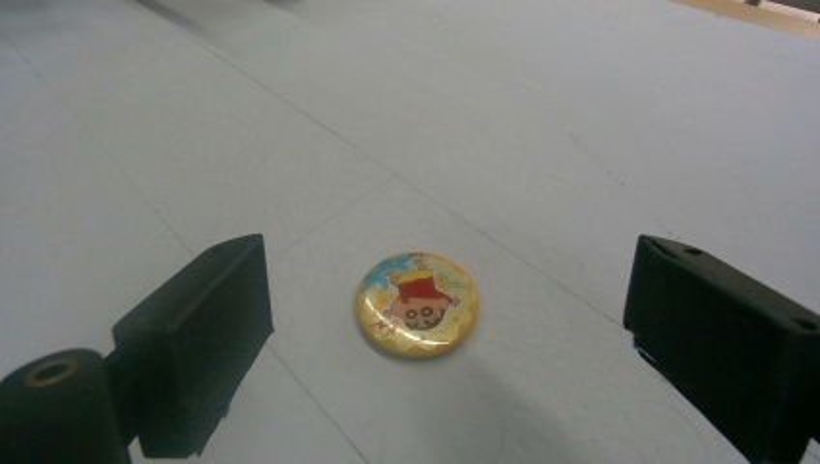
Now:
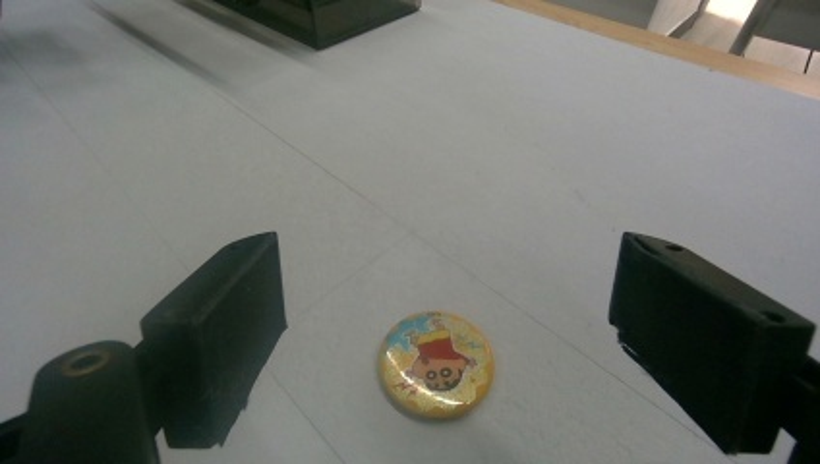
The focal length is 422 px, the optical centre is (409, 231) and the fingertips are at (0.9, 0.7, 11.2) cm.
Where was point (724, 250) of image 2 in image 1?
[726, 192]
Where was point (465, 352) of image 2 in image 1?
[448, 292]
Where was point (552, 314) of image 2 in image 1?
[542, 255]
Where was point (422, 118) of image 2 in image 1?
[410, 63]
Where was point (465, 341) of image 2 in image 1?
[448, 280]
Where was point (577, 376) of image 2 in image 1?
[566, 316]
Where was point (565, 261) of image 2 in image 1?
[558, 204]
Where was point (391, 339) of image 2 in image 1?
[370, 279]
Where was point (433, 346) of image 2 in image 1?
[414, 286]
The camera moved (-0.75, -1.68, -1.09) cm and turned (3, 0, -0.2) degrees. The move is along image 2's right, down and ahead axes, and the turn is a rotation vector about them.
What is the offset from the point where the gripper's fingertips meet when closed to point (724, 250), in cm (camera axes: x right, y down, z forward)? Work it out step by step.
In image 1: (726, 192)
Lens distortion: small
With the camera's turn undone = (726, 192) rotated by (-3, 0, 0.2) degrees = (725, 215)
Parallax in y = 215 - 250 = -35 px
Pixels from centre = 215 - 231 = -16 px
Depth = (focal length * move down - pixels from centre * move ahead) / parallax = (422 * (-1.68) - (-16) * (-1.09)) / (-35) = (-708.96 - 17.44) / (-35) = -726.4 / (-35) = 20.8 cm
Right of the camera: about 15.7 cm
Down from the camera: about 0.9 cm
Offset = (right, down, depth) - fingertips = (15.7, 0.9, 20.8) - (0.9, 0.7, 11.2) = (14.8, 0.2, 9.6) cm
Would closing now pinch that exact spot? no
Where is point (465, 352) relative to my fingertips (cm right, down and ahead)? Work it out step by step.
In image 1: (448, 292)
Lens distortion: small
With the camera's turn undone = (448, 292) rotated by (-3, 0, 0.2) degrees = (448, 315)
Parallax in y = 315 - 352 = -37 px
Pixels from centre = 315 - 231 = 84 px
Depth = (focal length * move down - pixels from centre * move ahead) / parallax = (422 * (-1.68) - 84 * (-1.09)) / (-37) = (-708.96 - (-91.56)) / (-37) = -617.4 / (-37) = 16.7 cm
Right of the camera = (x - centre x) * depth / focal length = (465 - 409) * 16.7 / 422 = 2.2 cm
Down from the camera = (y - centre y) * depth / focal length = (352 - 231) * 16.7 / 422 = 4.8 cm
Offset = (right, down, depth) - fingertips = (2.2, 4.8, 16.7) - (0.9, 0.7, 11.2) = (1.3, 4.1, 5.5) cm
Would closing now pinch that exact spot? no
